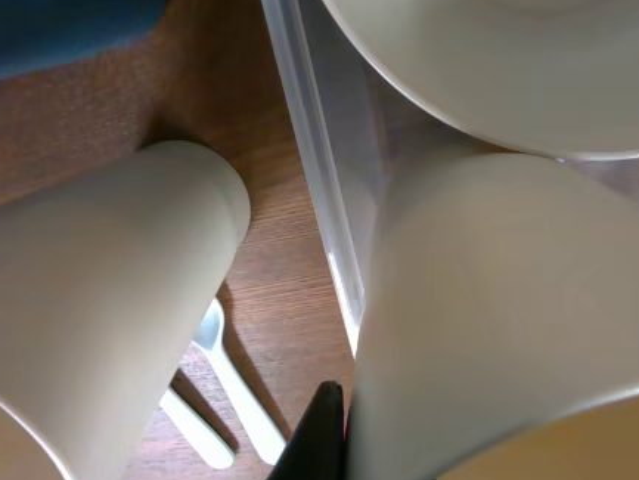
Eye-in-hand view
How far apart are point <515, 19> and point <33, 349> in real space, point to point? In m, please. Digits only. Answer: 0.187
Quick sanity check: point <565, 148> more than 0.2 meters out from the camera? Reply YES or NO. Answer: NO
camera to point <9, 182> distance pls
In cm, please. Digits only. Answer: 27.6
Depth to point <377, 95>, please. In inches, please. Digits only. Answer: 8.7
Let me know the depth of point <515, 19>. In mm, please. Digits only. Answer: 177
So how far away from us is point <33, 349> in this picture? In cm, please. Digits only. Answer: 10.7
